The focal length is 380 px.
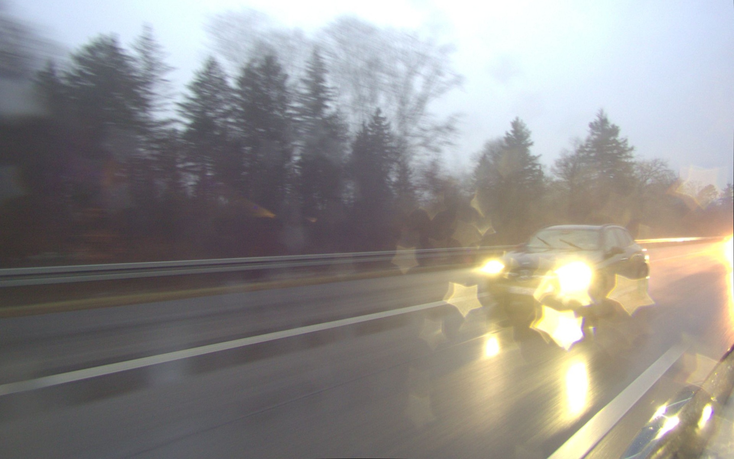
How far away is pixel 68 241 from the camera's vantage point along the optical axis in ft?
90.8

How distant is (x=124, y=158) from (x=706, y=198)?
103 meters

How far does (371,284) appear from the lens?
1001 centimetres

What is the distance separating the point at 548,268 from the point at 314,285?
568 centimetres

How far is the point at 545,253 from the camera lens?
6.70 meters

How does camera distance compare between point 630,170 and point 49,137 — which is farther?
point 630,170

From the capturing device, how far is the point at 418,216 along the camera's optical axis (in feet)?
77.2

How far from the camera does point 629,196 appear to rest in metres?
74.4

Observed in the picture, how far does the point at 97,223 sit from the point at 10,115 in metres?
12.8

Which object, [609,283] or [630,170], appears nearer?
[609,283]

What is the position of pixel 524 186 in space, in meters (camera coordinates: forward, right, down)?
(28.82, 12.34, -2.81)

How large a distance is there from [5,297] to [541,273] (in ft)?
40.9

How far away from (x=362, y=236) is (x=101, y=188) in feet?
72.6

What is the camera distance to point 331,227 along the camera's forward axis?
34475 mm

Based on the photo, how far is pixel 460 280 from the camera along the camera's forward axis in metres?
10.7

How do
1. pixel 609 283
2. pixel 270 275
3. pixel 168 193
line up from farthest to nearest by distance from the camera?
pixel 168 193, pixel 270 275, pixel 609 283

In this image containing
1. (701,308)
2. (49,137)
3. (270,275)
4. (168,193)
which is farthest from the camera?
(168,193)

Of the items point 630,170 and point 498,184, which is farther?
point 630,170

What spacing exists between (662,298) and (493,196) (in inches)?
845

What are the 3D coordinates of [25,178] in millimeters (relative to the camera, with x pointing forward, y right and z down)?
(17299, -15370, -2045)

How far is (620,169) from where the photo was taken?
76133 mm

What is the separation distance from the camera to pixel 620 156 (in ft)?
248

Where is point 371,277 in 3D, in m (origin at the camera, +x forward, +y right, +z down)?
(11.67, 0.29, 1.54)
